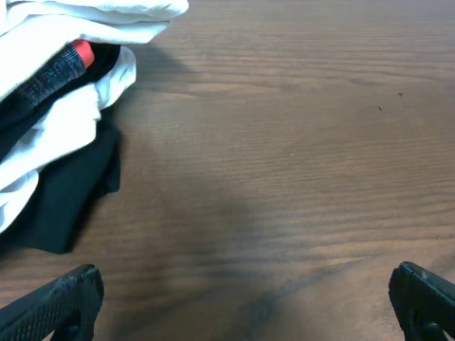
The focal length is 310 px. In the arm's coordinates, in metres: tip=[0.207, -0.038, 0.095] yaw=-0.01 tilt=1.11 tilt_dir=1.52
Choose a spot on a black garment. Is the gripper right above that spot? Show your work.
Black garment: at (80, 176)
Spot straight below the gripper: (228, 336)
Offset right in the picture: about -0.100 m
Offset up in the picture: about 0.083 m
Picture right, in the arm's axes = (cos(yaw), sin(yaw)) = (cos(-0.01), sin(-0.01)) = (1.000, -0.010)
Picture up, in the arm's axes = (-sin(yaw), cos(yaw)) = (0.010, 1.000)
Move = offset right * picture right + offset up * picture up = -0.100 * (1.000, -0.010) + 0.083 * (0.010, 1.000) = (-0.099, 0.084) m
New position = tip + move = (0.207, -0.038) + (-0.099, 0.084) = (0.108, 0.046) m
Length of the move = sqrt((-0.099)^2 + 0.084^2) = 0.130 m
Lined up (within 0.02 m)? 0.130 >= 0.02, so no
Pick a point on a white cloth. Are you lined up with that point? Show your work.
White cloth: at (63, 132)
Spot straight below the gripper: (228, 336)
Offset right in the picture: about -0.102 m
Offset up in the picture: about 0.092 m
Picture right, in the arm's axes = (cos(yaw), sin(yaw)) = (cos(-0.01), sin(-0.01)) = (1.000, -0.010)
Picture up, in the arm's axes = (-sin(yaw), cos(yaw)) = (0.010, 1.000)
Move = offset right * picture right + offset up * picture up = -0.102 * (1.000, -0.010) + 0.092 * (0.010, 1.000) = (-0.101, 0.093) m
New position = tip + move = (0.207, -0.038) + (-0.101, 0.093) = (0.106, 0.055) m
Length of the move = sqrt((-0.101)^2 + 0.093^2) = 0.137 m
Lined up (within 0.02 m)? 0.137 >= 0.02, so no
